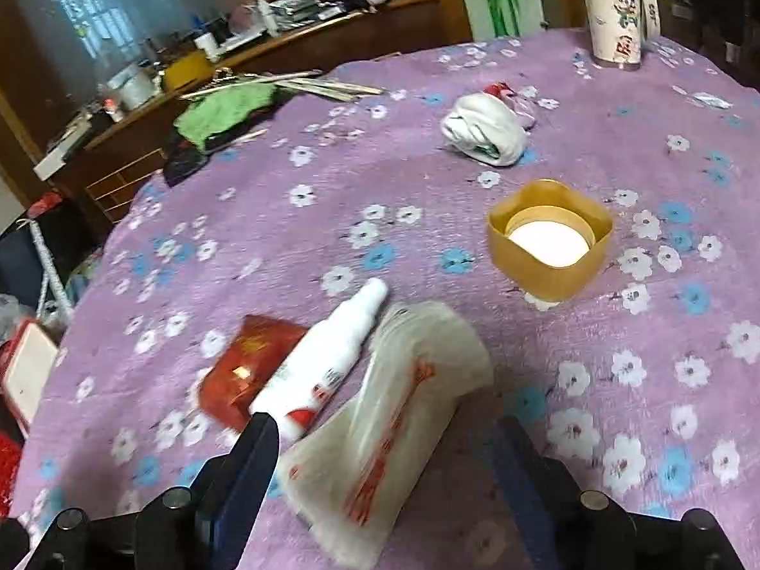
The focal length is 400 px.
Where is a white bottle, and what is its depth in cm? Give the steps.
Location: (326, 362)
Opposite edges: (301, 338), (348, 374)
Size in the image = sqrt((348 - 301)^2 + (374 - 338)^2) = 59 px
Real size ≈ 3.1 cm
Depth = focal length * real size / size in the image = 400 * 3.1 / 59 = 21.0 cm
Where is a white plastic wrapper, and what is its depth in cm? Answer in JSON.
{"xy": [391, 420], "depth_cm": 15.9}
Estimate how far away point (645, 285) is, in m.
0.19
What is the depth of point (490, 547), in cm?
14.0
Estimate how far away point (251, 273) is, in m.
0.29
